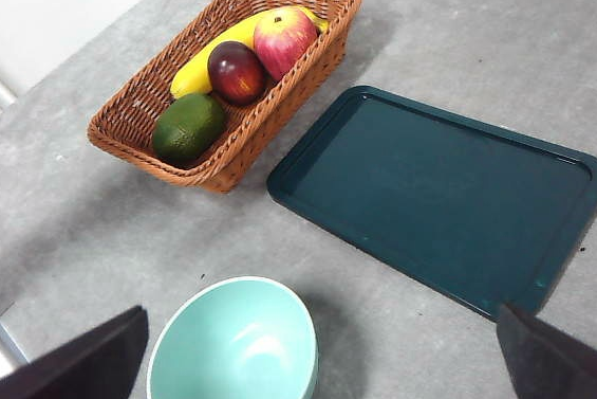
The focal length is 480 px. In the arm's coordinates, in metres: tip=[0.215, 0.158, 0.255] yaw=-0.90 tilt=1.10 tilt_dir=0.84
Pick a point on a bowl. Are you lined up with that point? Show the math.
Bowl: pixel (235, 365)
Where the gripper would land if lowered vertically: below the image
Error right in the image ≈ -0.139 m
Error up in the image ≈ 0.085 m
Image right, in the arm's axes = (cos(yaw), sin(yaw)) = (cos(-0.90), sin(-0.90)) = (0.622, -0.783)
Image up, in the arm's axes = (-sin(yaw), cos(yaw)) = (0.783, 0.622)
Move = error right × image right + error up × image up = -0.139 × (0.622, -0.783) + 0.085 × (0.783, 0.622) = (-0.020, 0.162) m
Target = tip + move = (0.215, 0.158) + (-0.020, 0.162) = (0.195, 0.320) m
Distance to move = √((-0.020)² + 0.162²) = 0.163 m
Lined up (within 0.02 m)? 0.163 ≥ 0.02, so no
